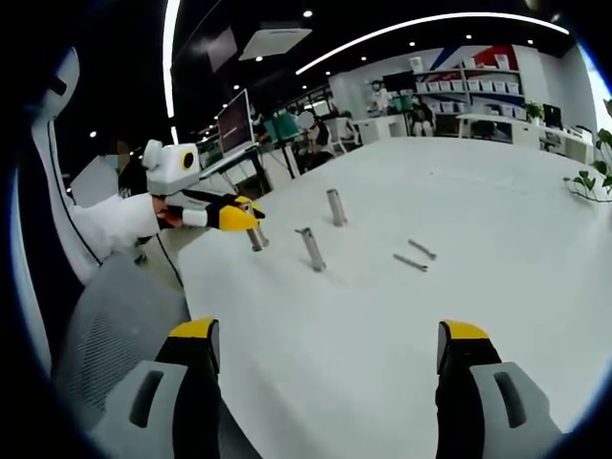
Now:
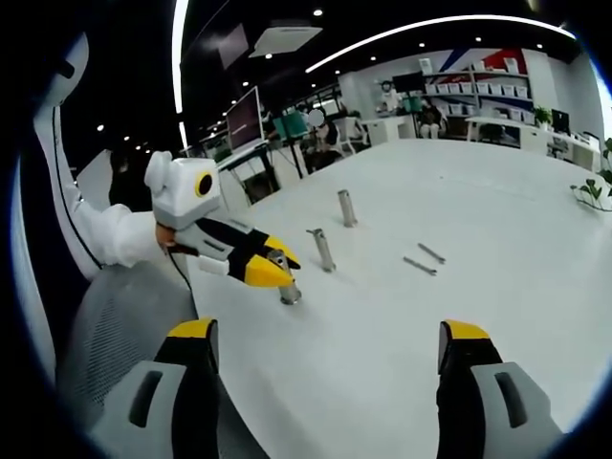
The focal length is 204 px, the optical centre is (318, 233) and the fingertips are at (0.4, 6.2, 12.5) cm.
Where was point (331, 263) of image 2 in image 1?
[321, 262]
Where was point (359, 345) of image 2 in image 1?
[351, 343]
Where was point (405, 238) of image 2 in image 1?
[396, 236]
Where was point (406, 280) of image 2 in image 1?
[397, 277]
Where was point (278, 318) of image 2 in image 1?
[271, 317]
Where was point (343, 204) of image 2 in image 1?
[333, 203]
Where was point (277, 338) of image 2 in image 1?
[271, 337]
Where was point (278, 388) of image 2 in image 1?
[278, 383]
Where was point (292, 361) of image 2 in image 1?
[286, 359]
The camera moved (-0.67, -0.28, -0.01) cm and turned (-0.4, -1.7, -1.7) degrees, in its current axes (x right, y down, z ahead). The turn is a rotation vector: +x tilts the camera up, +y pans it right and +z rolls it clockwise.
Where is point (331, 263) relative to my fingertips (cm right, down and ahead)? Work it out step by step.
Same point in image 1: (321, 262)
Lens distortion: small
Without the rotation = (321, 262) rotated by (0.4, 1.7, 1.7) degrees = (326, 261)
Disparity in x = 326 − 331 = -5 px, too small to triangulate
Depth by eye ≈ 27.2 cm
Right of the camera = (x − centre x) × depth / focal length = (331 − 318) × 27.2 / 204 = 1.7 cm
Down from the camera = (y − centre y) × depth / focal length = (263 − 233) × 27.2 / 204 = 4.0 cm
From the fingertips = (right, down, depth) − fingertips = (1.7, 4.0, 27.2) − (0.4, 6.2, 12.5) = (1.3, -2.2, 14.7) cm
Is that point where the fingertips would close? no
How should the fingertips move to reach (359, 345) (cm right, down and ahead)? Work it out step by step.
Same point in image 1: (351, 343)
Lens distortion: too large to triangulate
Depth by eye ≈ 17.1 cm
Right of the camera ≈ 3.9 cm
Down from the camera ≈ 10.7 cm
From the fingertips = (right, down, depth) − fingertips = (3.9, 10.7, 17.1) − (0.4, 6.2, 12.5) = (3.5, 4.5, 4.6) cm
Is that point where the fingertips would close? no
